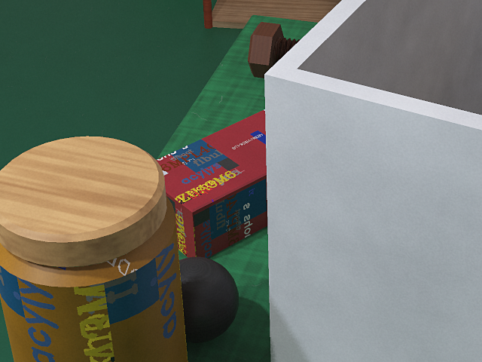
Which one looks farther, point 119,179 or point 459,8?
point 459,8

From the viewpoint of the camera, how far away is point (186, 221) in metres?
0.54

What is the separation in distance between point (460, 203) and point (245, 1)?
177.4 centimetres

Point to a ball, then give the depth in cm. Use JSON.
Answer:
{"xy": [207, 299], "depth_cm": 48.2}

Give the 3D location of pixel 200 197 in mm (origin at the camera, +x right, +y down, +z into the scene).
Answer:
(-20, 8, 540)

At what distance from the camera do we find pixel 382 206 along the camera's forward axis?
0.38 metres

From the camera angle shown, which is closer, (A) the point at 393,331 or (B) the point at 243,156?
(A) the point at 393,331

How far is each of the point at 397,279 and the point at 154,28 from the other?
1701 millimetres

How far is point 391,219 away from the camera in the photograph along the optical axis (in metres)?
0.38

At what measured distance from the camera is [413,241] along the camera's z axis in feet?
1.24

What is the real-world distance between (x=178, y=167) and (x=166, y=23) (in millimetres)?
1533

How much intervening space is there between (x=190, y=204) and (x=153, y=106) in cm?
129.5

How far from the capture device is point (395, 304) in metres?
0.40

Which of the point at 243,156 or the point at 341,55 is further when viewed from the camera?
the point at 243,156

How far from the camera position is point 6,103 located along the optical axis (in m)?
1.84

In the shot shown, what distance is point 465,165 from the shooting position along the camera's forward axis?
0.35 metres

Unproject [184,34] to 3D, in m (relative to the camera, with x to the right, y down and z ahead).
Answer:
(-0.106, -0.276, 2.022)

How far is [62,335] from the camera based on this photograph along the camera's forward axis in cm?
39.4
